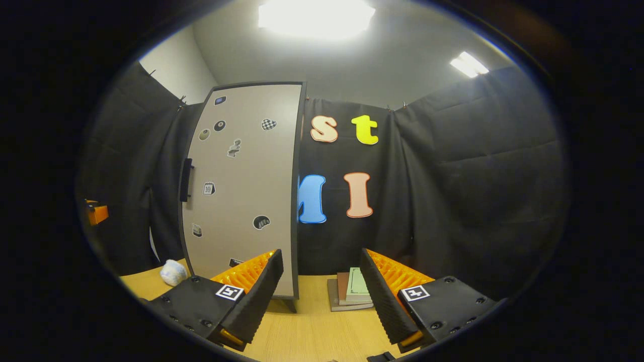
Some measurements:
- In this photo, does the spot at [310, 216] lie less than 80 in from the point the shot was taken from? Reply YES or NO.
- YES
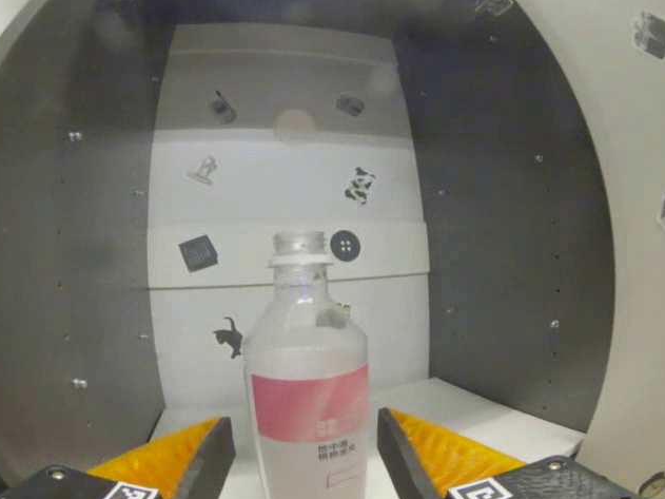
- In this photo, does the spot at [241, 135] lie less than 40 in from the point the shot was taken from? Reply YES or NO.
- YES
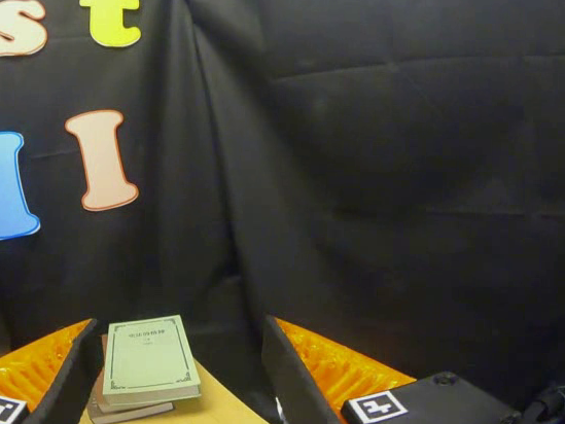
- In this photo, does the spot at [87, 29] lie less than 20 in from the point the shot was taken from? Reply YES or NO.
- NO
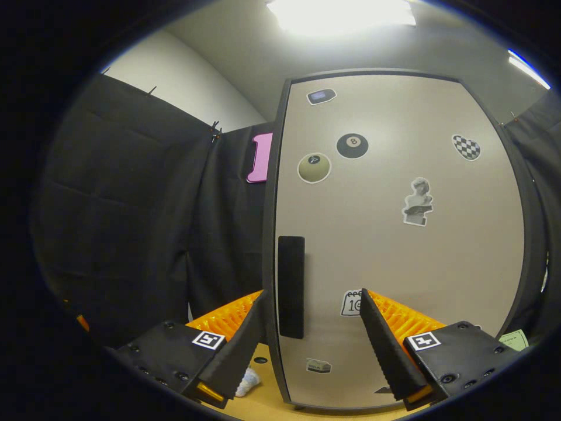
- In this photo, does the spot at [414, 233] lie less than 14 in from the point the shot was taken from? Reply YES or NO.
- YES
